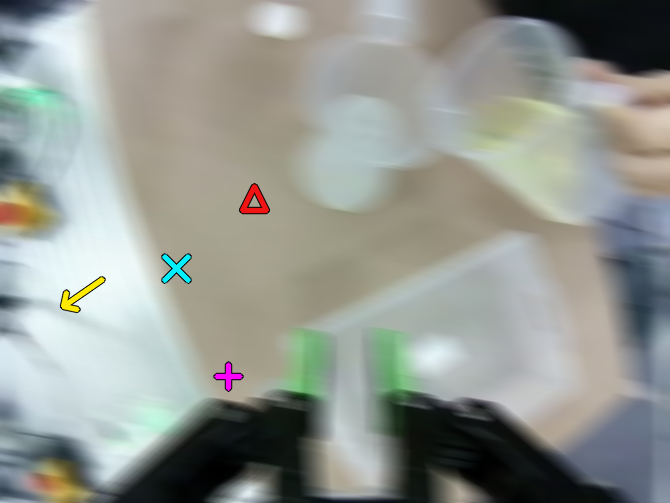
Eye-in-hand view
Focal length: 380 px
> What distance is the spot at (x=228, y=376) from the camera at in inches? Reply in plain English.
Estimated at 17.2 in.
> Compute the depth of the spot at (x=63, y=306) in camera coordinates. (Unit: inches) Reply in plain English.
21.6 in or so.
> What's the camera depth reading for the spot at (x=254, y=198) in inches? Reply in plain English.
That's 17.4 in.
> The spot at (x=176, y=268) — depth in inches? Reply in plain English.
It's 17.0 in away.
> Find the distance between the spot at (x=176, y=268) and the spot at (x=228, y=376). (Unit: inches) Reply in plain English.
I'd say 5.7 in.
